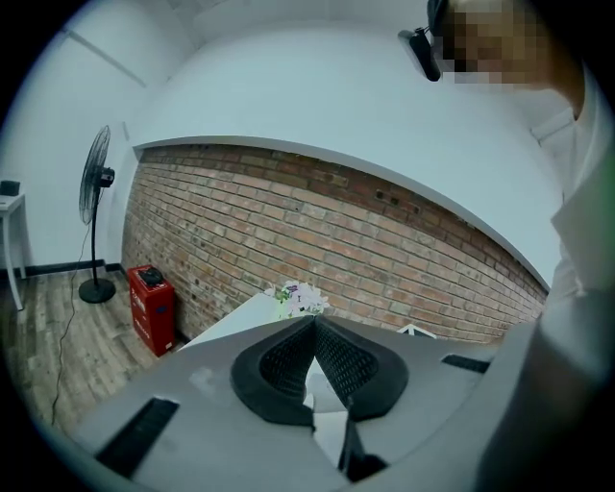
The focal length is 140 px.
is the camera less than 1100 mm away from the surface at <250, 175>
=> yes
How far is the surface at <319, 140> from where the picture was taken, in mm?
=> 487 mm
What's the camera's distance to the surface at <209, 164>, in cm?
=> 70.8 cm
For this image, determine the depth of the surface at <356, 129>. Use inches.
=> 18.3 in
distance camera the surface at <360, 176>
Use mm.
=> 607 mm
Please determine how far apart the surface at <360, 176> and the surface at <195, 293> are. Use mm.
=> 1133 mm
